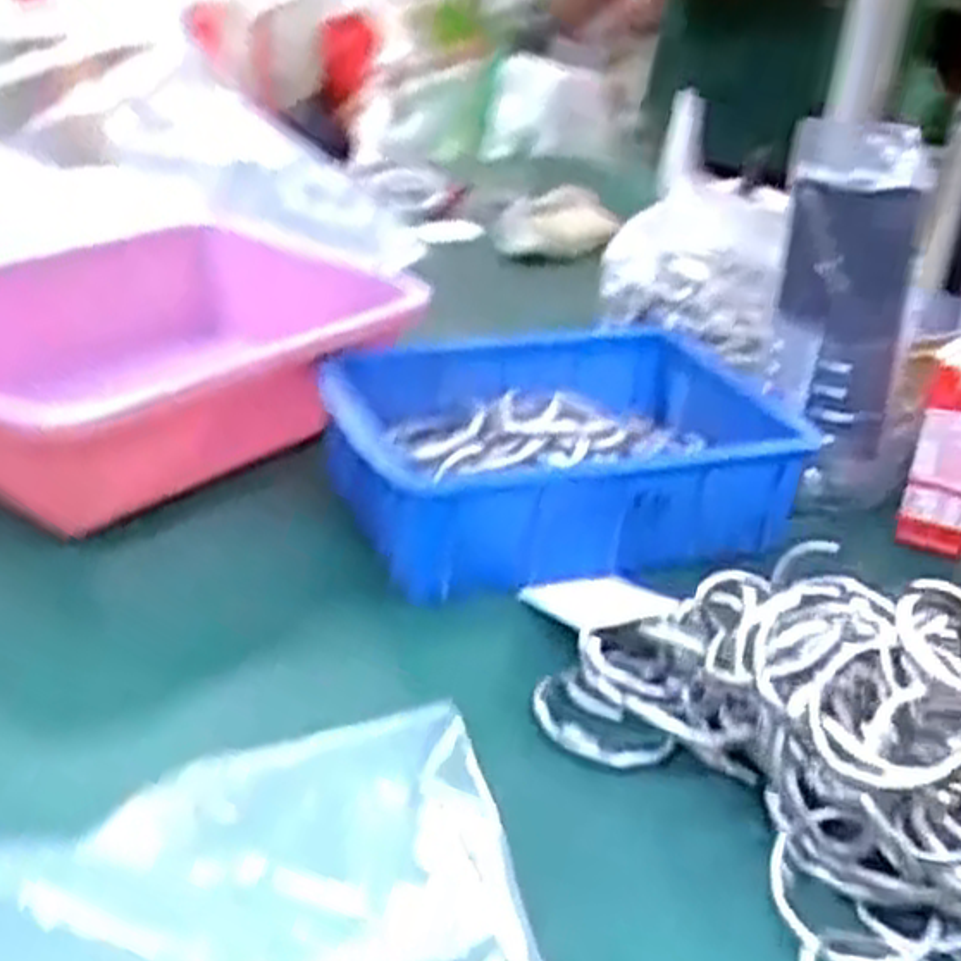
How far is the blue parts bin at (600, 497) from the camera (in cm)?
70.9
